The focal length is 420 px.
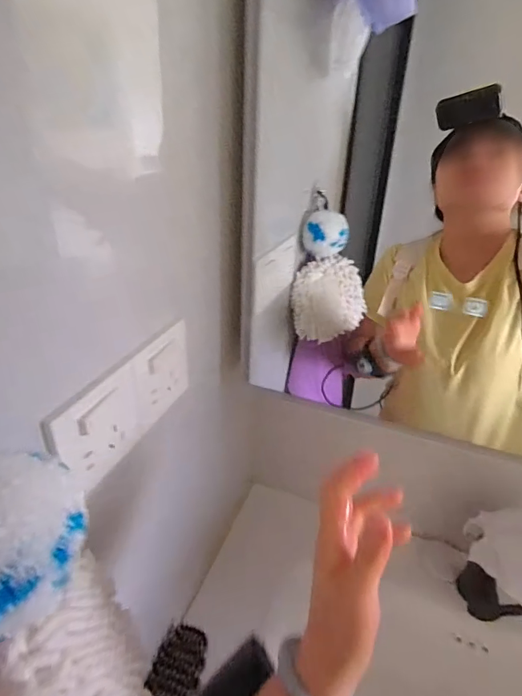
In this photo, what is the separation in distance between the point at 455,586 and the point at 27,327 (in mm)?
784

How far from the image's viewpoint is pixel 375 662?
0.65 metres

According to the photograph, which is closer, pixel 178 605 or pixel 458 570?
pixel 178 605

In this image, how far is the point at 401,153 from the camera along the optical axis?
1560 millimetres

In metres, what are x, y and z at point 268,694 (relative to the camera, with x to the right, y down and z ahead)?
(0.007, 0.246, 0.319)

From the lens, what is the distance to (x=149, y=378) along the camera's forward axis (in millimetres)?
387

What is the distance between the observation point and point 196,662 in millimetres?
562

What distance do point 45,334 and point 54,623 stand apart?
0.57m

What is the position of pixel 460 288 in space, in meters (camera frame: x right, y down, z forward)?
(0.360, -0.108, 0.736)

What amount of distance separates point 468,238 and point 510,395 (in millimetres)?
294

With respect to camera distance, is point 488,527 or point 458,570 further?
point 458,570

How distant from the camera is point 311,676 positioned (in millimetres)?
294

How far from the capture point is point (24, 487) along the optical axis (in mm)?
214

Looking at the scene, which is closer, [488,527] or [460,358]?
[488,527]

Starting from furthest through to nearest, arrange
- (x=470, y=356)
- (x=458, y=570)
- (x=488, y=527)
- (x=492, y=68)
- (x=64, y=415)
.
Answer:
1. (x=492, y=68)
2. (x=470, y=356)
3. (x=458, y=570)
4. (x=488, y=527)
5. (x=64, y=415)

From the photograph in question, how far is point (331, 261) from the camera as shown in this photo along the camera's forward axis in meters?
0.78

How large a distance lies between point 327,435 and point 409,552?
23.5 cm

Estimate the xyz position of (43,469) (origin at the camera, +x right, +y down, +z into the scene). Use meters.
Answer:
(-0.111, 0.062, 0.228)

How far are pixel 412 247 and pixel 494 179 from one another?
189 millimetres

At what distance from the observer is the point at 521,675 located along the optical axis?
59.2cm

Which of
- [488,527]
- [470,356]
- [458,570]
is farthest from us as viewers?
[470,356]

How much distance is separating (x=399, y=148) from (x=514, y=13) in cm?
50.7

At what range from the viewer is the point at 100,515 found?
0.36 meters
